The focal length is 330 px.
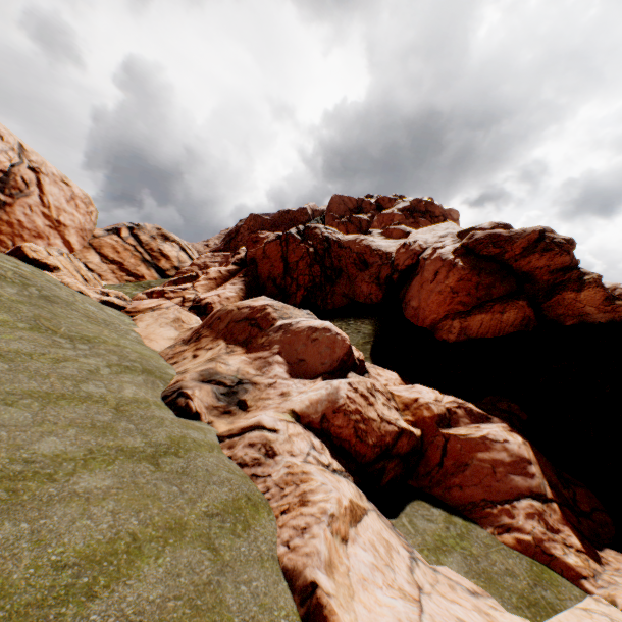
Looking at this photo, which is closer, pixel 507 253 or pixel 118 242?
pixel 507 253

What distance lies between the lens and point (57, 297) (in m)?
19.9

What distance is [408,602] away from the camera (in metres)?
7.56

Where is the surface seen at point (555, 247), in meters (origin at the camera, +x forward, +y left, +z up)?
(24.90, -18.91, 4.93)

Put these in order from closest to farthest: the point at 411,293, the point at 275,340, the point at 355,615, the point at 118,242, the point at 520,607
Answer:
the point at 355,615
the point at 520,607
the point at 275,340
the point at 411,293
the point at 118,242

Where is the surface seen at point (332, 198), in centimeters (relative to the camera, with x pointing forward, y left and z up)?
(7571, -519, 2621)

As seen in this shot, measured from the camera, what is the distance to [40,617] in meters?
5.20

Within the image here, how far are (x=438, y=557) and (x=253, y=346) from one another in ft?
41.5

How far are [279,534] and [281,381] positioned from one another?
7.95 meters

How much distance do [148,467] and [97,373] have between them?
19.9ft

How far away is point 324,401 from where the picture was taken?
14.1m

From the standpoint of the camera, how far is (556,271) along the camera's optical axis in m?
24.7

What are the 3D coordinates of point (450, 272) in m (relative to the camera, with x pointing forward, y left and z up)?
(27.05, -11.65, 3.20)

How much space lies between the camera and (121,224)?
5922 cm

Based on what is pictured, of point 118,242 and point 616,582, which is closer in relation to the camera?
point 616,582

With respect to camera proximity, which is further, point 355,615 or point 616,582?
point 616,582

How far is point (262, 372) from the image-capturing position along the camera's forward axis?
16.8 m

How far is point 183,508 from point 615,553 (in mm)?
16999

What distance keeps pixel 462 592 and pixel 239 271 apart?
1561 inches

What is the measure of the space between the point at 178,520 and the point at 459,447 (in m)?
13.2

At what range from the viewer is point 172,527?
24.6ft

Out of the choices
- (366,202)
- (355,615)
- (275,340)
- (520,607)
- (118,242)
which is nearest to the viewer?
(355,615)

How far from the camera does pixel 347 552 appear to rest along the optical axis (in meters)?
8.36
